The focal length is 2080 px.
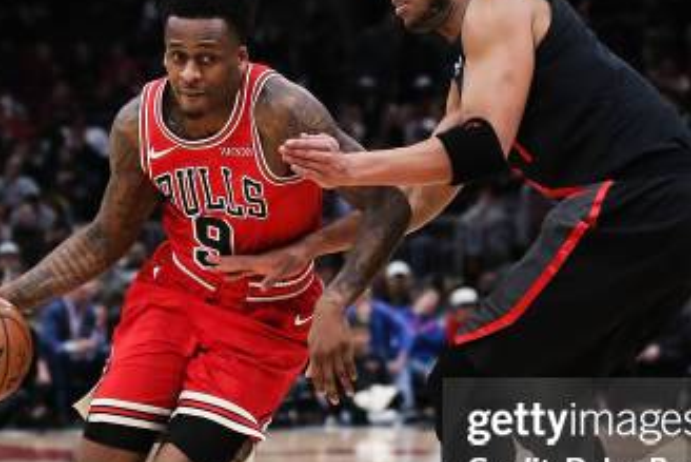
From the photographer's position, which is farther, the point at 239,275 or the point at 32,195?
the point at 32,195

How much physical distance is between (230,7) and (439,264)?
1604 centimetres

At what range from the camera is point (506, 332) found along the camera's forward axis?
17.5 ft

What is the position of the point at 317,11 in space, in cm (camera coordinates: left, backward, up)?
(38, -2782, 292)

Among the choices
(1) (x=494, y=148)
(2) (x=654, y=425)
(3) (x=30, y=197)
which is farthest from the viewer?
(3) (x=30, y=197)

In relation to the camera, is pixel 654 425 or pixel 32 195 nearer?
pixel 654 425

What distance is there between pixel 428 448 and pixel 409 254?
6.52m

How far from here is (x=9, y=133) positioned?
81.5 feet

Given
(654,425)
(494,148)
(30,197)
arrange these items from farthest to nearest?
(30,197) > (654,425) > (494,148)

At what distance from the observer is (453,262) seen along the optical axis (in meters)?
21.6

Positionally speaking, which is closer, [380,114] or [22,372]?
[22,372]

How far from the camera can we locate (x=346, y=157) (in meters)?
5.12

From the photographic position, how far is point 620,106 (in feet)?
18.0

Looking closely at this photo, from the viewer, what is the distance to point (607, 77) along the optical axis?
17.9 feet

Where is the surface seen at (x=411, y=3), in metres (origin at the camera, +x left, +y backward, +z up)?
(-0.18, -5.52, 0.60)

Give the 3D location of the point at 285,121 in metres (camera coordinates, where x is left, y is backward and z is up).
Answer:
(0.17, -5.77, 0.30)

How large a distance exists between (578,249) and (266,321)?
1007 mm

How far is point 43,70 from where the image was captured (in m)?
26.7

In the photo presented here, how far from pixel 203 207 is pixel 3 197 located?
669 inches

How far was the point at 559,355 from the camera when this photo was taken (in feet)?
17.6

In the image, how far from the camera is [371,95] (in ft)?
83.6

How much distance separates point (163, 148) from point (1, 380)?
31.8 inches

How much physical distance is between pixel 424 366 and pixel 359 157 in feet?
45.4
